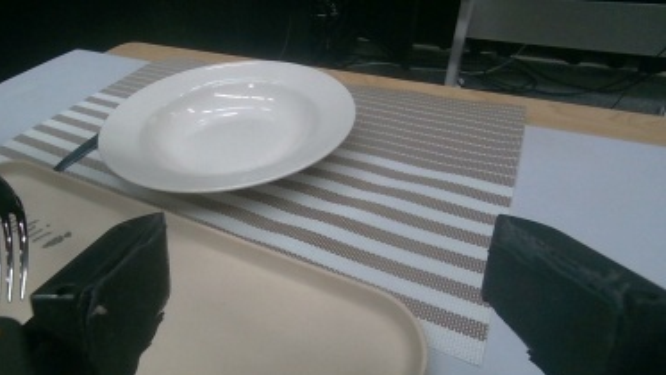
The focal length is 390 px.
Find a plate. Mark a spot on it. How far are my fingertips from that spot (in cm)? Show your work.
Where the fingertips would meet: at (317, 236), depth ≈ 11.2 cm
Plate: at (227, 122), depth ≈ 37.1 cm
Forward = object depth - fingertip depth = 37.1 - 11.2 = 25.9 cm
Right of the fingertips ≈ -6.5 cm
Down from the fingertips ≈ -9.4 cm
Straight-line distance = √(forward² + right² + down²) = √(25.9² + (-6.5)² + (-9.4)²) = 28.3 cm
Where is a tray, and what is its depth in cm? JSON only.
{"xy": [266, 356], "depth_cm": 20.1}
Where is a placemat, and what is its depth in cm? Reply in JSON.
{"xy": [425, 179], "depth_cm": 29.7}
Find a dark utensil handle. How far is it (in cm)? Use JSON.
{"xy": [79, 154], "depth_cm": 36.0}
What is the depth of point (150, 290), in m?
0.079
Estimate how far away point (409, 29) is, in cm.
154.6
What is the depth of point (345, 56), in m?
2.010
